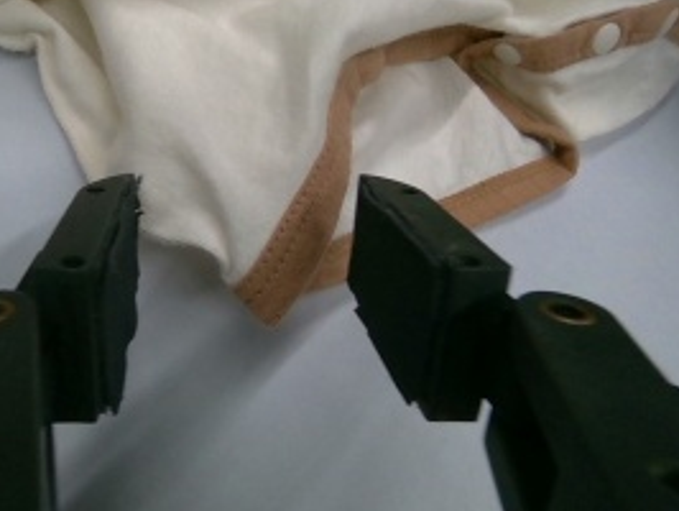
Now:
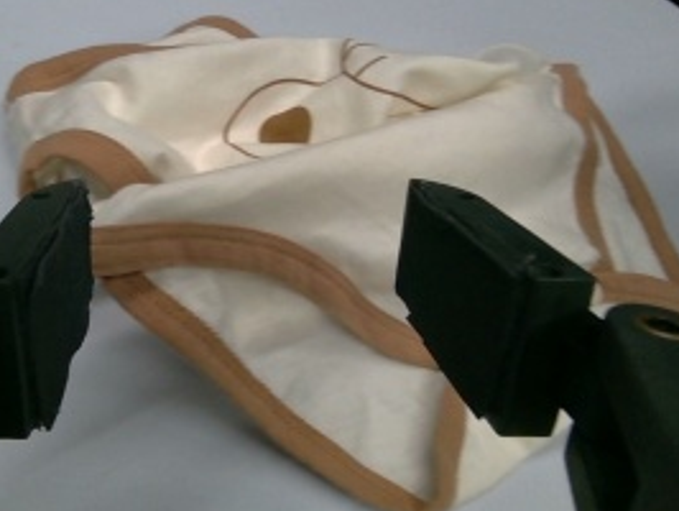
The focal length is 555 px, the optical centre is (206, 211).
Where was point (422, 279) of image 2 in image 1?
on the gripper
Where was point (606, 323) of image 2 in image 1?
on the gripper
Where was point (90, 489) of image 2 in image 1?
out of view
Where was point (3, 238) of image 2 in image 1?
on the gripper
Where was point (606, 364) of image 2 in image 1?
on the gripper
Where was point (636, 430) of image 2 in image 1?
on the gripper
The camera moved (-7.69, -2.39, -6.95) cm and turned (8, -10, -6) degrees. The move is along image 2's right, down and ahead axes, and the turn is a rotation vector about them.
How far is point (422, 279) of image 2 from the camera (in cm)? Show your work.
Same point in image 1: it moves with the camera, so can't triangulate
Estimated depth: about 9.7 cm
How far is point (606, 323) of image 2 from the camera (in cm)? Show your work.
Same point in image 1: it moves with the camera, so can't triangulate
Estimated depth: about 7.0 cm
